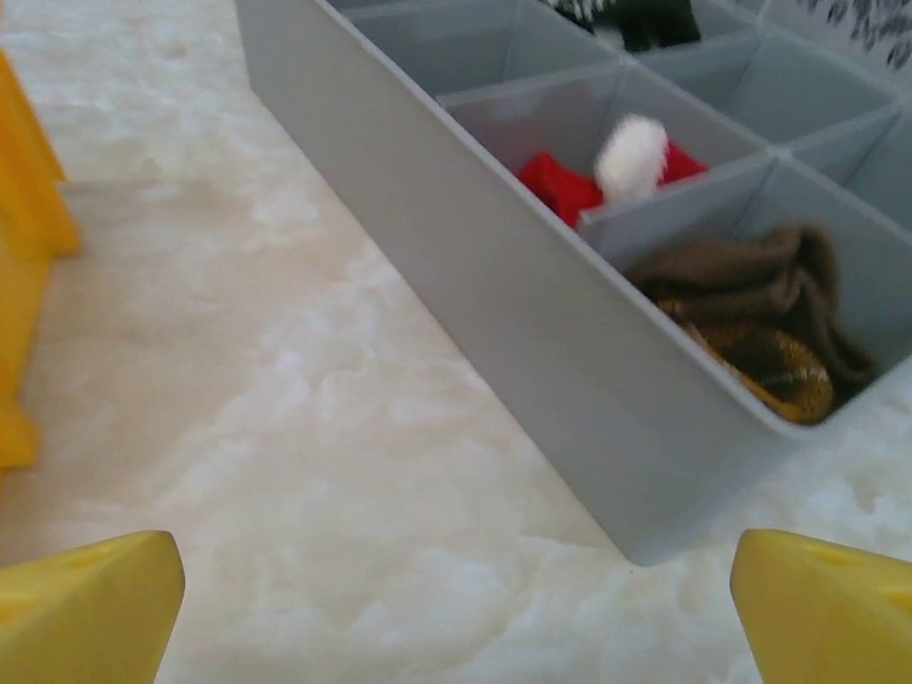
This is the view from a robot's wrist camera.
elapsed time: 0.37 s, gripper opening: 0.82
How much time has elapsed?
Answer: The elapsed time is 0.37 s.
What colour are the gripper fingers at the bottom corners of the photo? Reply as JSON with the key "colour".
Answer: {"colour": "yellow"}
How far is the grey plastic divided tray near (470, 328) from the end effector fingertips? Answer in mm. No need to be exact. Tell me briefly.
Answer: The gap is 103 millimetres.
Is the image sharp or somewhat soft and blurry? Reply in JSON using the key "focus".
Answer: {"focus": "somewhat soft and blurry"}
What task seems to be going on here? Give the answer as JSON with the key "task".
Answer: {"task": "probably sorting small items into compartments or picking them out"}
